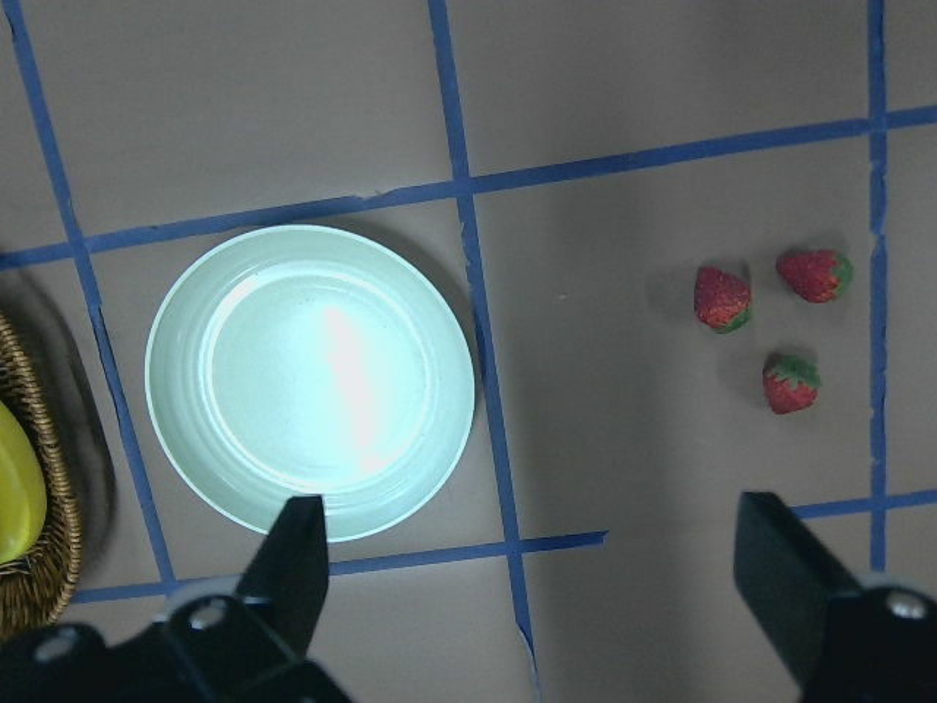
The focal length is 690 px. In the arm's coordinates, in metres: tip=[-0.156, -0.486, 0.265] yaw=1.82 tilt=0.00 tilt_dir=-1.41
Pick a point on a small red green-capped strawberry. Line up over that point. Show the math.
Small red green-capped strawberry: at (817, 274)
Where the gripper would land: (510, 322)
Error right in the picture ~ 0.172 m
Error up in the picture ~ 0.030 m
Picture right, in the arm's axes = (cos(yaw), sin(yaw)) = (cos(1.82), sin(1.82)) = (-0.247, 0.969)
Picture up, in the arm's axes = (-sin(yaw), cos(yaw)) = (-0.969, -0.247)
Move = error right * picture right + error up * picture up = 0.172 * (-0.247, 0.969) + 0.030 * (-0.969, -0.247) = (-0.072, 0.159) m
New position = tip + move = (-0.156, -0.486) + (-0.072, 0.159) = (-0.228, -0.327) m
Length of the move = sqrt((-0.072)**2 + 0.159**2) = 0.175 m
Lined up before moving (within 0.02 m)? 0.175 >= 0.02, so no
